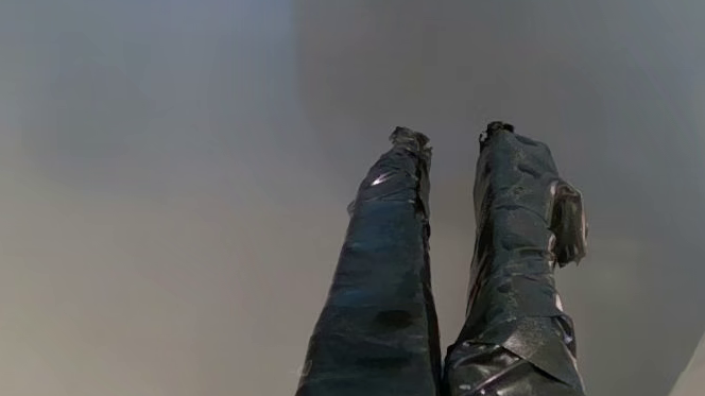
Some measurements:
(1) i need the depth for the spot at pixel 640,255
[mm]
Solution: 231 millimeters
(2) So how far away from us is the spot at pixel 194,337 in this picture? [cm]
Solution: 29.0 centimeters
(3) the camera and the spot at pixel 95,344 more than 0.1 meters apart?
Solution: Yes
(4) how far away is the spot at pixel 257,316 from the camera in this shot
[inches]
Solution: 10.8 inches
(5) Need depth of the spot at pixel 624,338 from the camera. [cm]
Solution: 26.3 centimeters
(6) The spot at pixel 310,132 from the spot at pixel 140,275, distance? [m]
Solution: 0.102 meters
